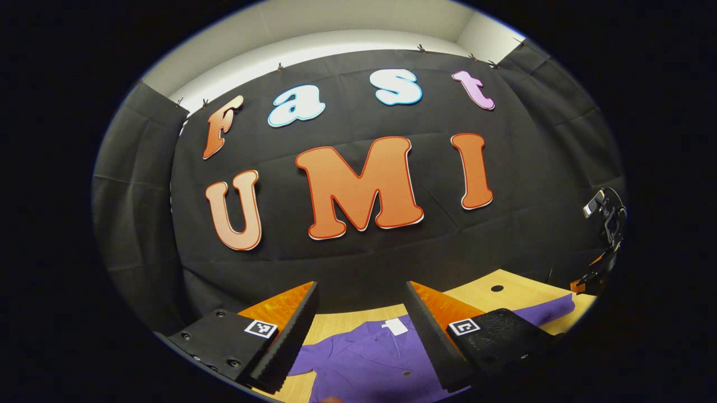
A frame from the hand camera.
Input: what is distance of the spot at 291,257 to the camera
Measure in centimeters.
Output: 58.8 centimeters from the camera.
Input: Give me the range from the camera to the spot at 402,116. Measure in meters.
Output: Maybe 0.562 meters.
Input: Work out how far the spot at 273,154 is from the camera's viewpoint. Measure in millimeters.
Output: It's about 572 millimeters away.
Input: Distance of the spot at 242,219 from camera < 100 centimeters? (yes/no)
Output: Yes
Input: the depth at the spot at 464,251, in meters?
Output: It's about 0.597 meters away.
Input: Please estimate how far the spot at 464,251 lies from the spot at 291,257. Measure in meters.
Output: Around 0.658 meters, point to point.
